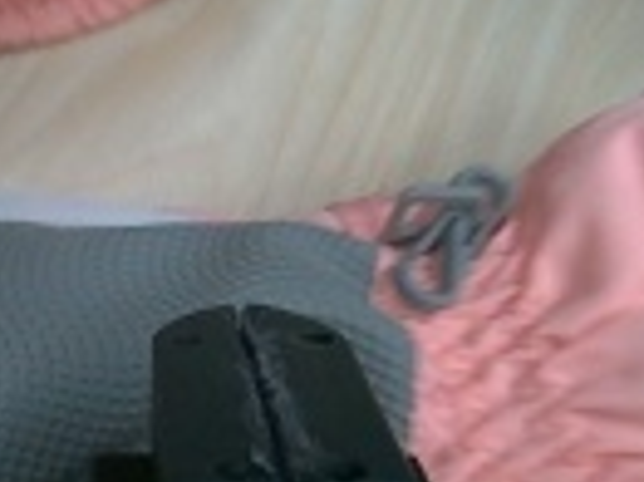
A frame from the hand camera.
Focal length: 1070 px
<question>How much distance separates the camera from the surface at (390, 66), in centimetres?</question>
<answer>20.1 cm</answer>
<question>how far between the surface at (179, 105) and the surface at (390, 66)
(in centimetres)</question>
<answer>4.1 cm</answer>
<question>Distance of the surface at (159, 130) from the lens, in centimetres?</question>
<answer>18.1 cm</answer>
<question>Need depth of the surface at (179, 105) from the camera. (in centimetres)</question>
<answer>18.5 cm</answer>
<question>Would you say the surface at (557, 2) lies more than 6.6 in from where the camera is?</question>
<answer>Yes</answer>
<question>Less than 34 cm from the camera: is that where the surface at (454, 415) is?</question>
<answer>Yes</answer>
